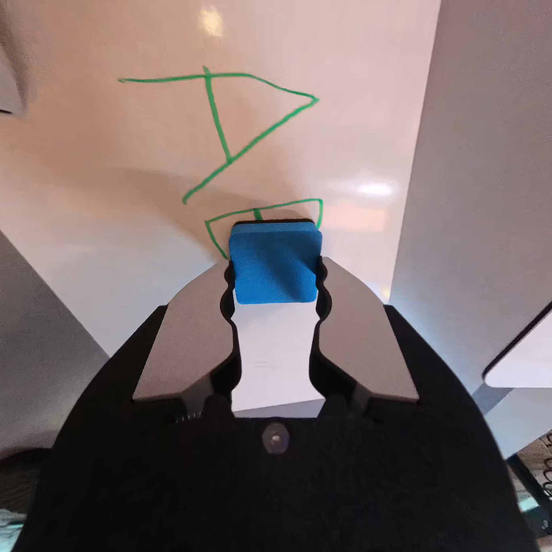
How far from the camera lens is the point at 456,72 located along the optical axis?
107mm

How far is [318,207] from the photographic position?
13.7 centimetres

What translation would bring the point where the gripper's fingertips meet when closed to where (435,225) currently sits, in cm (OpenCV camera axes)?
(10.3, -2.4, 0.4)

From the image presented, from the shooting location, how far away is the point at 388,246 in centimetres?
15.4

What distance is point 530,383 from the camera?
0.262m

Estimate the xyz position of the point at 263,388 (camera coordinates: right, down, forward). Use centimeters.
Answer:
(-1.3, 11.4, 23.5)

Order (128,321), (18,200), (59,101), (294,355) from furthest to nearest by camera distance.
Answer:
(294,355) → (128,321) → (18,200) → (59,101)

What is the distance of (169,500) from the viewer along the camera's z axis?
41 mm

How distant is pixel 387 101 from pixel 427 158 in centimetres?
3.8

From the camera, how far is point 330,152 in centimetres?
12.1

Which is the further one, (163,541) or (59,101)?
(59,101)

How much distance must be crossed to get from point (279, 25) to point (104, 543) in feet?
0.519

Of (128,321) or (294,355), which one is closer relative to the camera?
(128,321)

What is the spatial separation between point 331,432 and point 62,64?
0.538 feet

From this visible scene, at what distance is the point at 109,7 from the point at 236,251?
10.6cm

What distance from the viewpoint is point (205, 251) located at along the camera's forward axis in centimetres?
14.7

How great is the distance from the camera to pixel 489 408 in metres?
0.295

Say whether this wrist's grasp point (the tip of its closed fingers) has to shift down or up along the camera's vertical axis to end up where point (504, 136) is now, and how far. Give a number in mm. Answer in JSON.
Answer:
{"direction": "up", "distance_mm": 66}

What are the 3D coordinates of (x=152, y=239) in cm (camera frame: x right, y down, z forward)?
(-7.5, -2.2, 14.0)

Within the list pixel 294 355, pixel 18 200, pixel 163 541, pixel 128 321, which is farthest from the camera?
pixel 294 355

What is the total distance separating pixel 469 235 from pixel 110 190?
0.722 ft

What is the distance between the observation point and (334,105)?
0.362 ft

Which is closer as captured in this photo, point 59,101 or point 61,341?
point 59,101

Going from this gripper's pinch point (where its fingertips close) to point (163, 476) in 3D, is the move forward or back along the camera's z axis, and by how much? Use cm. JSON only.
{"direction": "back", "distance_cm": 10.0}

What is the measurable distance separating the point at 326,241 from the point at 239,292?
0.211 ft

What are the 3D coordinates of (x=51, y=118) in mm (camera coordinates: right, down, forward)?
(-102, -71, 105)

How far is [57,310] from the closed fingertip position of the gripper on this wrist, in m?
0.158
